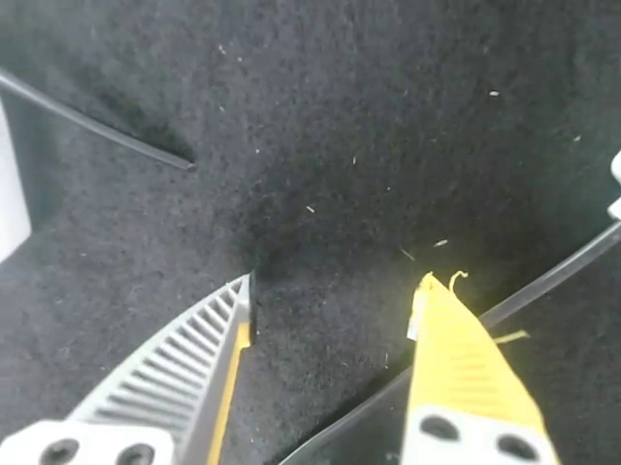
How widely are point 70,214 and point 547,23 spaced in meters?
0.132

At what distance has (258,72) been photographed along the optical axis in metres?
0.110

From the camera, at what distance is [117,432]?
7.1 cm

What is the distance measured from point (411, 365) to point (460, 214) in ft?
0.168

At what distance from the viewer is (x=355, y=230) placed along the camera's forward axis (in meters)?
0.125

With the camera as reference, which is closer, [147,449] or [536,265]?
[147,449]

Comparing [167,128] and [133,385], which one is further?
[167,128]

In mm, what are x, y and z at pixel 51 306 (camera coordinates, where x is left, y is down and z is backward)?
(72, 23, -129)

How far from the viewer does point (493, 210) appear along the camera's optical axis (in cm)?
12.4

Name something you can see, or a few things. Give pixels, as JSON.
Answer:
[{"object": "black cable", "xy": [552, 275]}]

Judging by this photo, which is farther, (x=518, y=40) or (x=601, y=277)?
(x=601, y=277)

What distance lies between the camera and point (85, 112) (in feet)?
0.372

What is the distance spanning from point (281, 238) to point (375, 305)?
3.6 centimetres

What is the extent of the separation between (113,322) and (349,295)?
2.79 inches

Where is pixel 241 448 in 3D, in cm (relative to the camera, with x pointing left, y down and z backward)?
(1.9, 7.4, -14.7)

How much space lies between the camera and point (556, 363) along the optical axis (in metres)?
0.142

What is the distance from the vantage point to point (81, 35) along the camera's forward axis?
4.22 inches

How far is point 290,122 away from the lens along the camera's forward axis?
11.4 centimetres
